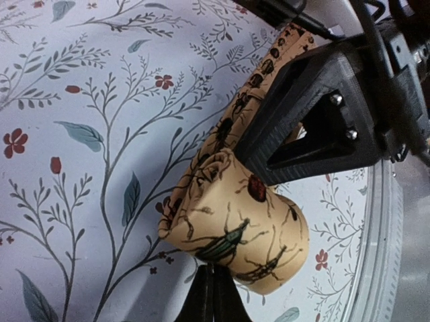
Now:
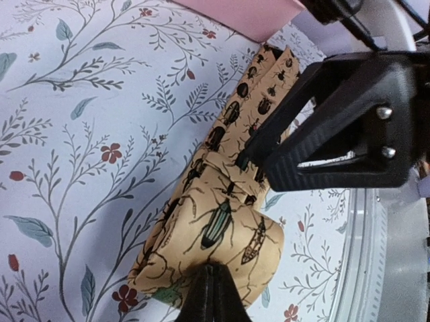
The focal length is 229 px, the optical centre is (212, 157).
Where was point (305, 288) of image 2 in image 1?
[333, 237]
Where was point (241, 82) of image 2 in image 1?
[273, 47]
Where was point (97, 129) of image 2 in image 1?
[152, 62]
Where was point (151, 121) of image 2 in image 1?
[198, 64]
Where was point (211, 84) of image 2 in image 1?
[246, 47]
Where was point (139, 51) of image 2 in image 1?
[184, 13]
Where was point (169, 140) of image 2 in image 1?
[214, 80]
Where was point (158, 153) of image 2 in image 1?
[204, 88]
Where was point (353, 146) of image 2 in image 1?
moved
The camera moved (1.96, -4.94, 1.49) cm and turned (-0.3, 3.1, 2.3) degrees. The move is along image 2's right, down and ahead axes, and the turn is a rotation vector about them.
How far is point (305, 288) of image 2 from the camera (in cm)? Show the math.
Same point in image 1: (333, 237)
Lens distortion: too large to triangulate
Depth ≈ 16.8 cm
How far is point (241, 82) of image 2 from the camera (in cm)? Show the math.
Same point in image 1: (273, 47)
Lens distortion: too large to triangulate
Depth ≈ 21.7 cm
